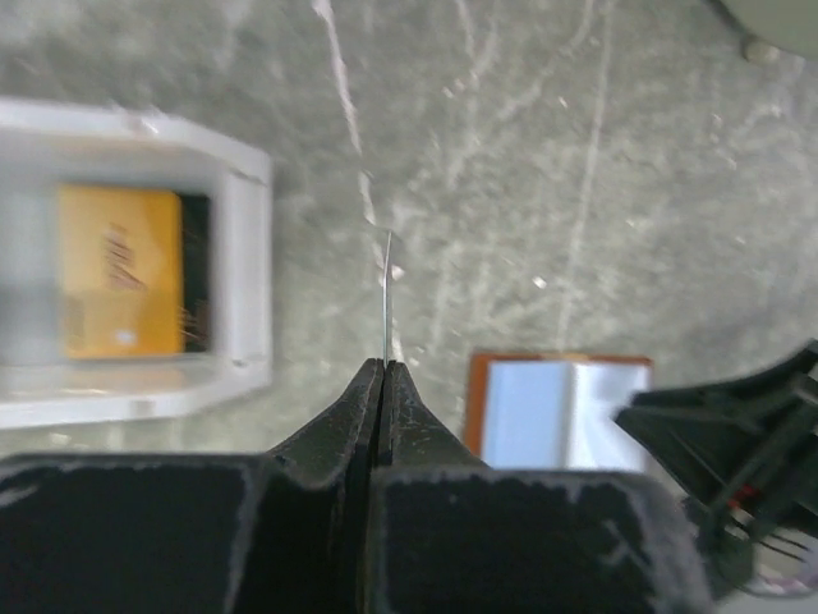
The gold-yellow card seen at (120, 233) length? Approximately 9 cm
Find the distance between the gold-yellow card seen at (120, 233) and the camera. Approximately 25 cm
